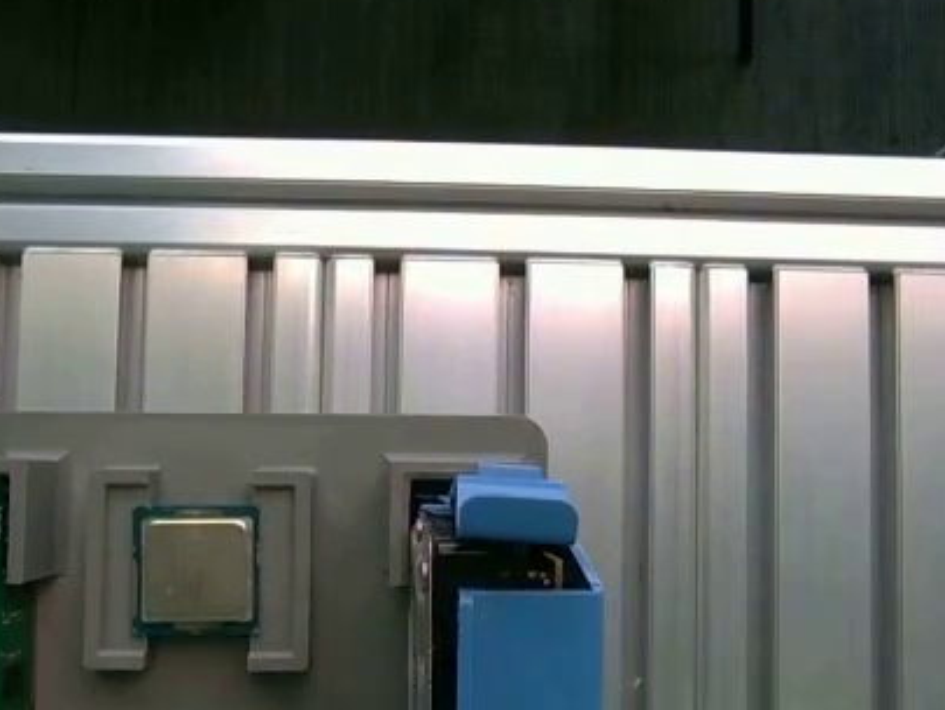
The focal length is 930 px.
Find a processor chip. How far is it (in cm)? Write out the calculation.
Pixel: (194, 552)
Edge pixels: (196, 507), (196, 631)
Apparent span = 631 - 507 = 124 px
Real span ≈ 3.5 cm
Depth = focal length * real span / apparent span = 930 * 3.5 / 124 = 26.2 cm
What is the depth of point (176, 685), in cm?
27.3
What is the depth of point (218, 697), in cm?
27.3
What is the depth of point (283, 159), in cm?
29.0
